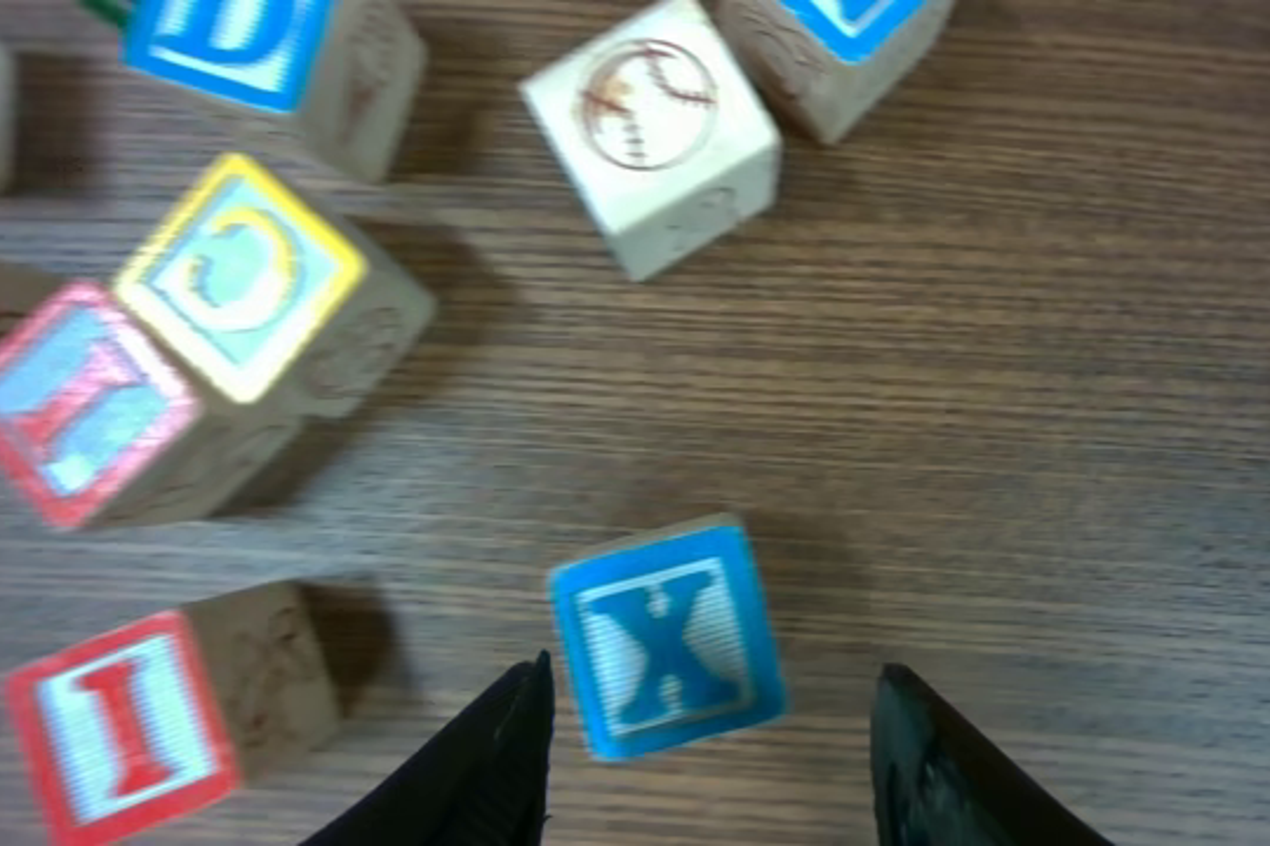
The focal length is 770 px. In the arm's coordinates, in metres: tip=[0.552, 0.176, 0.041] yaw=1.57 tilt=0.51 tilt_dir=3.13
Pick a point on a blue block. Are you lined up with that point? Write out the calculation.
Blue block: at (231, 48)
Where the gripper would land: (710, 670)
Error right in the image ~ -0.075 m
Error up in the image ~ 0.093 m
Image right, in the arm's axes = (cos(yaw), sin(yaw)) = (cos(1.57), sin(1.57)) = (0.001, 1.000)
Image up, in the arm's axes = (-sin(yaw), cos(yaw)) = (-1.000, 0.001)
Move = error right * image right + error up * image up = -0.075 * (0.001, 1.000) + 0.093 * (-1.000, 0.001) = (-0.093, -0.075) m
New position = tip + move = (0.552, 0.176) + (-0.093, -0.075) = (0.459, 0.101) m
Length of the move = sqrt((-0.093)**2 + (-0.075)**2) = 0.119 m
Lined up (within 0.02 m)? 0.119 >= 0.02, so no
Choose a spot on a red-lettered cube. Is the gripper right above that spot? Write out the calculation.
Red-lettered cube: at (179, 703)
Where the gripper would land: (710, 670)
Error right in the image ~ -0.079 m
Error up in the image ~ -0.006 m
Image right, in the arm's axes = (cos(yaw), sin(yaw)) = (cos(1.57), sin(1.57)) = (0.001, 1.000)
Image up, in the arm's axes = (-sin(yaw), cos(yaw)) = (-1.000, 0.001)
Move = error right * image right + error up * image up = -0.079 * (0.001, 1.000) + (-0.006) * (-1.000, 0.001) = (0.006, -0.079) m
New position = tip + move = (0.552, 0.176) + (0.006, -0.079) = (0.558, 0.097) m
Length of the move = sqrt(0.006**2 + (-0.079)**2) = 0.079 m
Lined up (within 0.02 m)? 0.079 >= 0.02, so no
